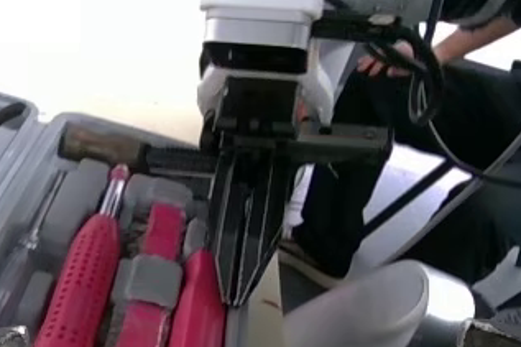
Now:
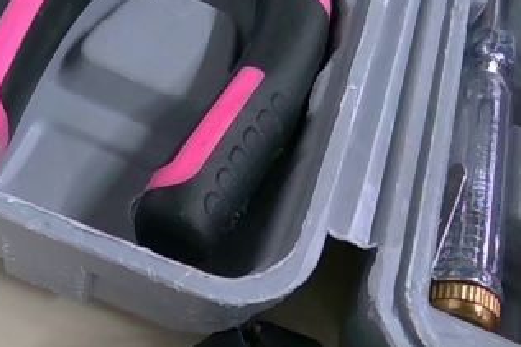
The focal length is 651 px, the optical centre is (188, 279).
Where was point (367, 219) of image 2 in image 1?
out of view
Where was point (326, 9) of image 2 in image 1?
out of view
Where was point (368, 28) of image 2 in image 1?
out of view
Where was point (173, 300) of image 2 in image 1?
out of view
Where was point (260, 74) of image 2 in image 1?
out of view
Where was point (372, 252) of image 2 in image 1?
out of view
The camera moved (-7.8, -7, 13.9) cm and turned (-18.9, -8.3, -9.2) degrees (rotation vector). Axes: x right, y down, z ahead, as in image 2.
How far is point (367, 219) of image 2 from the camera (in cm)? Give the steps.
Same point in image 1: out of view, so can't triangulate
Estimated depth: about 9.0 cm
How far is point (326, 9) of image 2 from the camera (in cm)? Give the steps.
Same point in image 1: out of view, so can't triangulate
Estimated depth: about 11.1 cm
